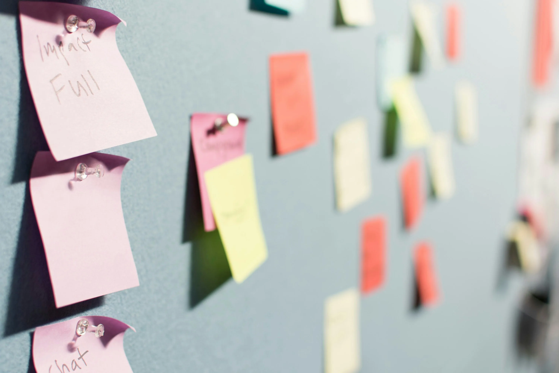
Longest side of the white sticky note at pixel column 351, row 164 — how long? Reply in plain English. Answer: Probably 0.074 metres.
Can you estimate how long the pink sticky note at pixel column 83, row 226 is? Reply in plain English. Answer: Around 0.071 metres, longest side.
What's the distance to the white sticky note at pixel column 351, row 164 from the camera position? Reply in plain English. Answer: Roughly 0.531 metres from the viewpoint.
